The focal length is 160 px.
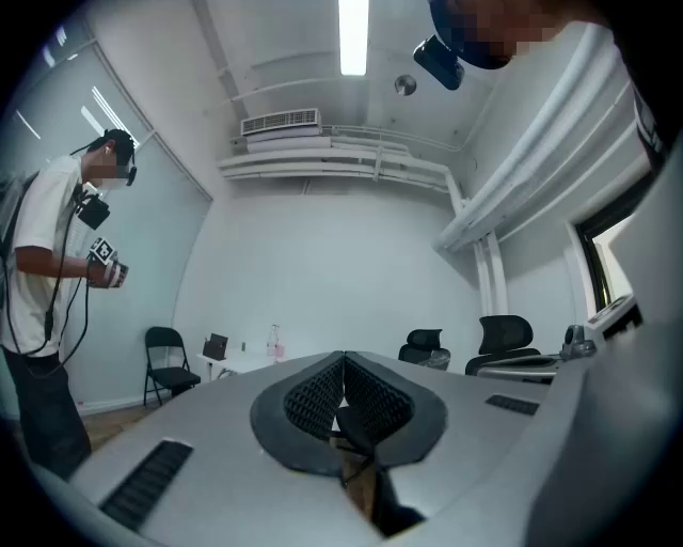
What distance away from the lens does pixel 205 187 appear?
1.505 metres

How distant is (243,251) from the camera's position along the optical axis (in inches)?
69.13

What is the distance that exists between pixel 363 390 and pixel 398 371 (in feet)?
0.080

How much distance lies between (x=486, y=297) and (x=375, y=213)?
150.5 centimetres

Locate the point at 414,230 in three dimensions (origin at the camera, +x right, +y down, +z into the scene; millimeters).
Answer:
(876, -509, 1807)

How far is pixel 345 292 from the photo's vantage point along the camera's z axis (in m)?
1.582

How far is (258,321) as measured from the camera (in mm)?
1494

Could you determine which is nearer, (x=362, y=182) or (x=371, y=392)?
(x=371, y=392)

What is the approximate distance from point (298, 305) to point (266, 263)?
24.02 inches

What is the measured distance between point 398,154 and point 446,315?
70.92 inches

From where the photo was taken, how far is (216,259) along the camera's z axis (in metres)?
1.732

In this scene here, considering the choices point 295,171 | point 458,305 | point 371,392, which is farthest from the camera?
point 295,171

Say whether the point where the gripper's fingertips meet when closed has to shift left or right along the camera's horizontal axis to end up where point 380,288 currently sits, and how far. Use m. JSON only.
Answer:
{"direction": "right", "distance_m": 0.382}

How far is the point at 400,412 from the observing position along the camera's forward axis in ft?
0.177

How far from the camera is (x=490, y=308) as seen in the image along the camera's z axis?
1127 mm

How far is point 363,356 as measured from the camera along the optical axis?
103 mm

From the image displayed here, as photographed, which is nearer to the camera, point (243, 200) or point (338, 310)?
point (338, 310)

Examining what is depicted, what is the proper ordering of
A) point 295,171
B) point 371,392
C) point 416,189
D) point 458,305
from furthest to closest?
point 416,189
point 295,171
point 458,305
point 371,392

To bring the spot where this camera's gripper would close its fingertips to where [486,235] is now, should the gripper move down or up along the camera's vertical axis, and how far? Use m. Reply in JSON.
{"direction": "up", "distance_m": 0.431}

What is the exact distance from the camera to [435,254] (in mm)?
1700

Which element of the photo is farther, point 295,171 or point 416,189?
point 416,189

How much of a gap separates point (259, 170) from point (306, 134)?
746 millimetres

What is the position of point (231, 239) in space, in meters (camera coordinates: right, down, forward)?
(-1.420, -0.421, 1.819)

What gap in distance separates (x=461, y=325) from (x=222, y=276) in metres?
2.734

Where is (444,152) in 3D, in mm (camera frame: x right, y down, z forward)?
(1421, -1664, 1697)

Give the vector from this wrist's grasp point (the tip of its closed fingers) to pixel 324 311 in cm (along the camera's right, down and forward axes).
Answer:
(-16.8, 32.2, 141.5)

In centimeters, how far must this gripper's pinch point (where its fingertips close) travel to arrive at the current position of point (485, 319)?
82.7
